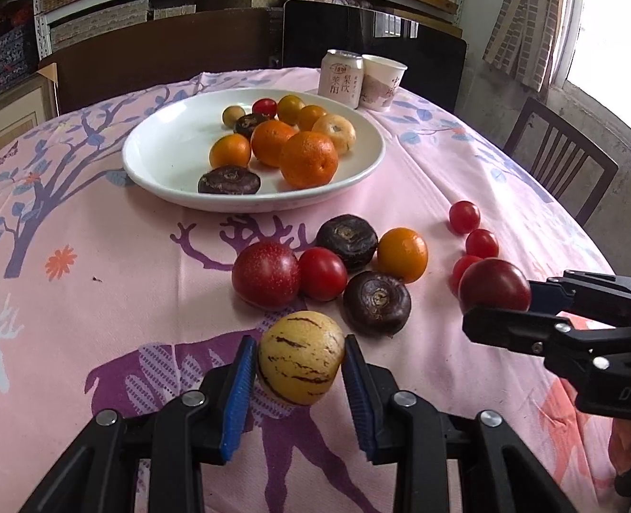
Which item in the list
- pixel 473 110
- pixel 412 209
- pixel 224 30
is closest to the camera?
pixel 412 209

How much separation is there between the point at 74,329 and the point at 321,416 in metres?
0.161

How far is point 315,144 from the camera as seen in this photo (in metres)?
0.209

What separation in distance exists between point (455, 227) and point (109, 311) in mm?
279

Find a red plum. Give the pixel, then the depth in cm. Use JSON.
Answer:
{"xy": [266, 273], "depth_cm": 14.3}

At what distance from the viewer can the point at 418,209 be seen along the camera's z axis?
10.19 inches

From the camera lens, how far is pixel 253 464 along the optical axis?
111mm

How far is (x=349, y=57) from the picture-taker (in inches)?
13.60

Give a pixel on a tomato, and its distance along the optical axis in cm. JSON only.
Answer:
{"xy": [321, 273], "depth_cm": 16.4}

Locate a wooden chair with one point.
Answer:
(558, 159)

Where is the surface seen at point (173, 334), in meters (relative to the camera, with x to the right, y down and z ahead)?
(-0.081, 0.044, 0.149)

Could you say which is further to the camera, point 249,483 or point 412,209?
point 412,209

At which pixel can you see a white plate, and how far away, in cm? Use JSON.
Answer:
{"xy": [159, 149], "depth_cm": 25.4}

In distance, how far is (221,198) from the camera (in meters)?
0.176

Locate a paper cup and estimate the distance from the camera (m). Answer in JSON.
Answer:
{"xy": [382, 81], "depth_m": 0.381}

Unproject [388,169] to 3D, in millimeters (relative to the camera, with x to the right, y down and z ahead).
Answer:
(78, -93, 297)

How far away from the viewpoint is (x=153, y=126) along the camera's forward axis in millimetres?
262

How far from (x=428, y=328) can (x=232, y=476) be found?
0.471ft

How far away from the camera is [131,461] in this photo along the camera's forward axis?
54mm

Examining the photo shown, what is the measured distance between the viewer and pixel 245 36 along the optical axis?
0.845 meters

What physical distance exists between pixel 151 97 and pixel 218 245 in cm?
37.4

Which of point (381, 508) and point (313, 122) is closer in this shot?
point (381, 508)
